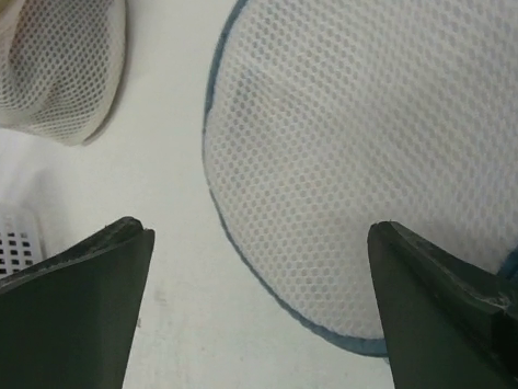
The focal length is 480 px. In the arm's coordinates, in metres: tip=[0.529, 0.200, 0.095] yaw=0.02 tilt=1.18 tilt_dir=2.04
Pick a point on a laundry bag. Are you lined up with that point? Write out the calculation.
Laundry bag: at (1, 53)
Where the gripper would land if lowered vertically: (348, 227)
Offset right in the image ~ -0.240 m
Offset up in the image ~ 0.118 m
Image right, in the arm's axes = (cos(yaw), sin(yaw)) = (cos(0.02), sin(0.02)) = (1.000, 0.020)
Image up, in the arm's axes = (-sin(yaw), cos(yaw)) = (-0.020, 1.000)
Move = offset right * image right + offset up * image up = -0.240 * (1.000, 0.020) + 0.118 * (-0.020, 1.000) = (-0.242, 0.113) m
Target = tip + move = (0.529, 0.200) + (-0.242, 0.113) = (0.287, 0.313) m
Distance to move = sqrt((-0.242)**2 + 0.113**2) = 0.267 m
Lined up (within 0.02 m)? 0.267 >= 0.02, so no
